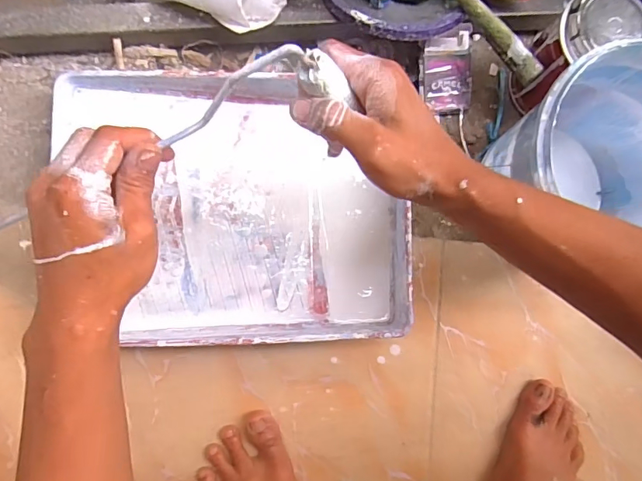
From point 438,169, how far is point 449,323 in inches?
11.82

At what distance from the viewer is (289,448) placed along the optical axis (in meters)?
0.53

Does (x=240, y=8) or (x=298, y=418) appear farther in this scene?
(x=298, y=418)

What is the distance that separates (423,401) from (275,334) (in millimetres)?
211

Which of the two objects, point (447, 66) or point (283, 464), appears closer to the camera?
point (283, 464)

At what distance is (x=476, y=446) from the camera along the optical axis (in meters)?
0.54

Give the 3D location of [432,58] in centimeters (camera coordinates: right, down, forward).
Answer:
(13.7, -22.1, 54.8)

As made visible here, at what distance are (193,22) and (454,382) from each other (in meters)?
0.51

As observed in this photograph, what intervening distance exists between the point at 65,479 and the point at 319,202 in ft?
1.13

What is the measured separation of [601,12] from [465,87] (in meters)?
0.16

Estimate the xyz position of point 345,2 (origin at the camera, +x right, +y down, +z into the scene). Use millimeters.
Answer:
(29, -266, 515)

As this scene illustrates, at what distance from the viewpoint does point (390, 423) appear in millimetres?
535

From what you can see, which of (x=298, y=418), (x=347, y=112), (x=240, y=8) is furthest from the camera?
(x=298, y=418)

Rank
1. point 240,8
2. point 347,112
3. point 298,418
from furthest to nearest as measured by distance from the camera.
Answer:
point 298,418, point 240,8, point 347,112

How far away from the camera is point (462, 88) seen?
21.94 inches

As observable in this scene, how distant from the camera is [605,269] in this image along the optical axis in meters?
0.27

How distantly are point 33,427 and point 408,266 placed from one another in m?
0.33

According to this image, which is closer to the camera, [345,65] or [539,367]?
[345,65]

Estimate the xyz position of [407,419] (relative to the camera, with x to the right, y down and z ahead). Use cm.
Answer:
(10.6, 21.7, 53.7)

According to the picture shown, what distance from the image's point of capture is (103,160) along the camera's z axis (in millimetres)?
303

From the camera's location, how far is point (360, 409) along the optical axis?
535 millimetres

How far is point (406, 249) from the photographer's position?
18.14 inches

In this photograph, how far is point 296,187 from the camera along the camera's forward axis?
528 mm
